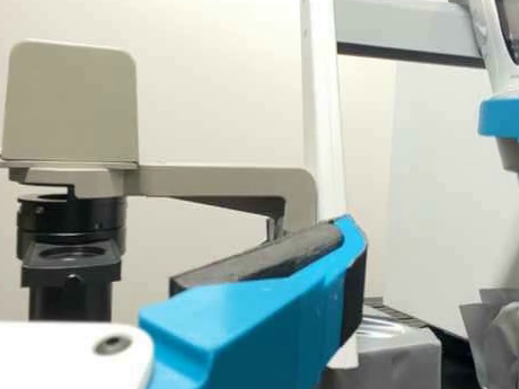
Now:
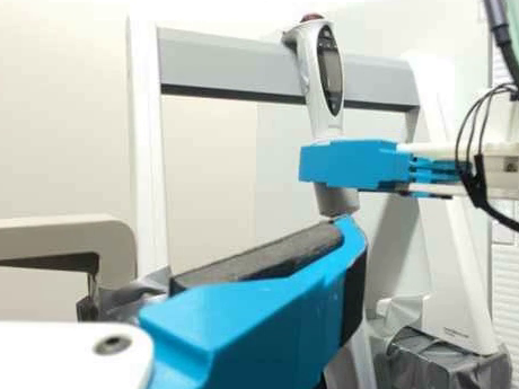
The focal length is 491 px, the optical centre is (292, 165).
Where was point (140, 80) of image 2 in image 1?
[318, 39]
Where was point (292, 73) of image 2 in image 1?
[462, 32]
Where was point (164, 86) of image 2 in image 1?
[340, 44]
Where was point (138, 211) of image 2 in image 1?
[318, 162]
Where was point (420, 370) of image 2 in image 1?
out of view
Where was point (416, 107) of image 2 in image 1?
out of view
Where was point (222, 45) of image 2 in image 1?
[393, 4]
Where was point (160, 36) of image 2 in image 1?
out of view
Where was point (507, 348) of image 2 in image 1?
out of view
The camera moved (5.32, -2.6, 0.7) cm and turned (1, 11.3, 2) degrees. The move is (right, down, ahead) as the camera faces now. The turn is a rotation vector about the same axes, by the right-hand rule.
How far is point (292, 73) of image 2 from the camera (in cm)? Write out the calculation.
Match in image 1: (462, 32)
Lens distortion: small
Corrected for the turn = (462, 32) rotated by (-1, -11.3, -2) degrees = (354, 43)
Parallax in x = 354 − 292 = 62 px
Pixels from centre = 354 − 292 = 62 px
Depth = (focal length × move right − pixels from centre × move ahead) ÷ parallax = (491 × 5.32 − 62 × 0.7) ÷ 62 = (2612.12 − 43.4) ÷ 62 = 2568.72 ÷ 62 = 41.4 cm
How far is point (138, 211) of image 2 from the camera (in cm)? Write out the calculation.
Match in image 1: (318, 162)
Lens distortion: small
Corrected for the turn = (318, 162) rotated by (-1, -11.3, -2) degrees = (221, 171)
Parallax in x = 221 − 138 = 83 px
Pixels from centre = 221 − 292 = -71 px
Depth = (focal length × move right − pixels from centre × move ahead) ÷ parallax = (491 × 5.32 − (-71) × 0.7) ÷ 83 = (2612.12 − (-49.7)) ÷ 83 = 2661.82 ÷ 83 = 32.1 cm
